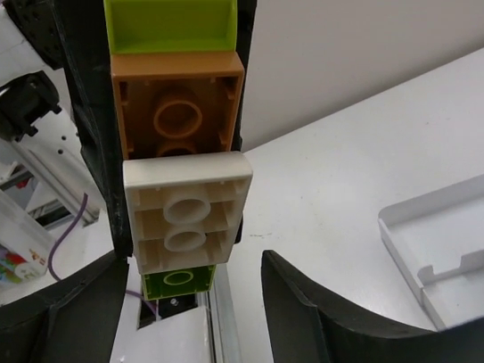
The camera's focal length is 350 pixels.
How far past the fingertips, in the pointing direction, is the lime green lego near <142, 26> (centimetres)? 0.6
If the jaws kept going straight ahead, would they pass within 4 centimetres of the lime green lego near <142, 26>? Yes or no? No
